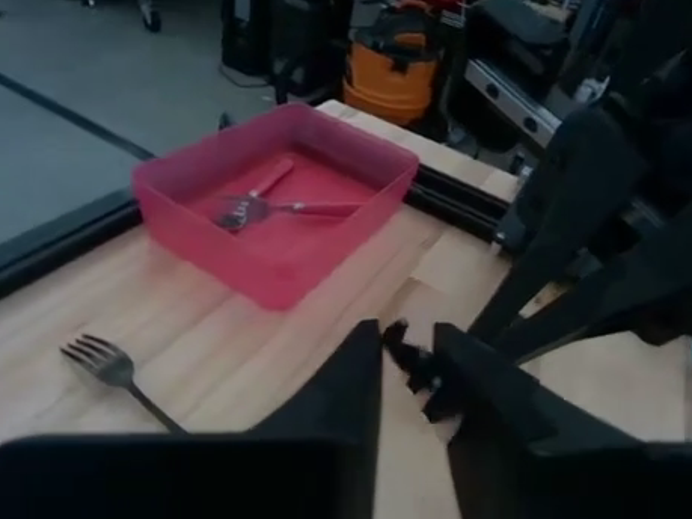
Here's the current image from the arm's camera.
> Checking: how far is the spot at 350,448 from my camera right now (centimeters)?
4.1 centimeters
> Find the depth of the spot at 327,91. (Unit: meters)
2.830 meters
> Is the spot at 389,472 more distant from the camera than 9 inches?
yes
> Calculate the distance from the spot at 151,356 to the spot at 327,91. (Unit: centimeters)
266.3 centimeters
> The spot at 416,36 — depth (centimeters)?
235.4 centimeters
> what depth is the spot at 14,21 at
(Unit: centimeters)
293.9 centimeters
